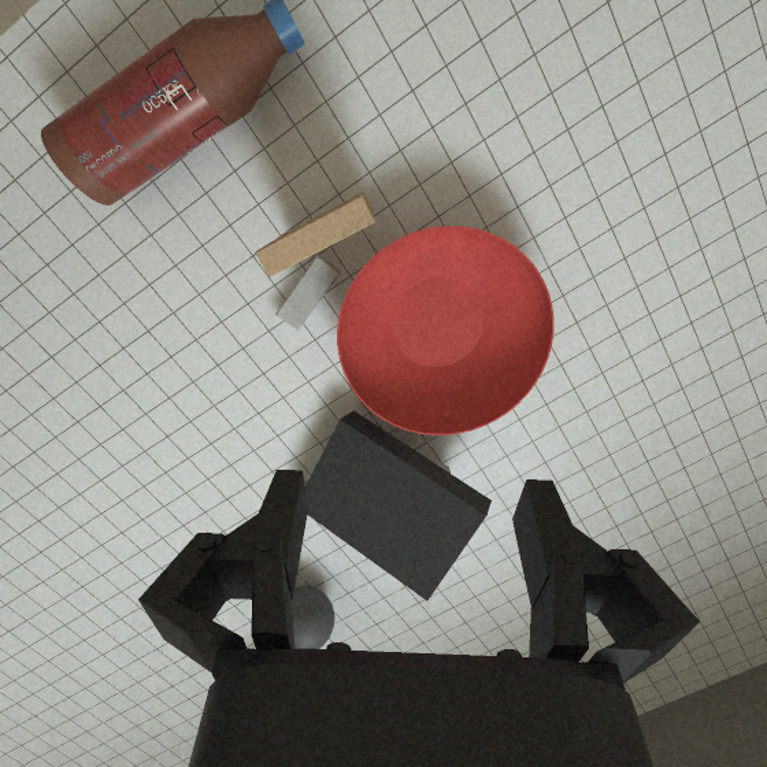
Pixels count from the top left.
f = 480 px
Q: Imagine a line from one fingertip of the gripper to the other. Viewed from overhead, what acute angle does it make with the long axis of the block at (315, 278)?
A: Approximately 54°
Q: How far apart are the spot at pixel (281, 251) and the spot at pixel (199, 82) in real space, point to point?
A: Approximately 133 millimeters
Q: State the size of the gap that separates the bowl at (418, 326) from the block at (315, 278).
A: Approximately 25 millimeters
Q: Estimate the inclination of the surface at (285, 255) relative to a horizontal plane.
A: Approximately 0°
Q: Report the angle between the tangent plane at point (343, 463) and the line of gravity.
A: Approximately 66°
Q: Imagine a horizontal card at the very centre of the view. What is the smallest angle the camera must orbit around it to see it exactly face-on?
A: Approximately 22°
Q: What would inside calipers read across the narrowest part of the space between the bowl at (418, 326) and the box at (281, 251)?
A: Approximately 24 millimeters
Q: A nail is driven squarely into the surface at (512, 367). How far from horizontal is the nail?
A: Approximately 44°
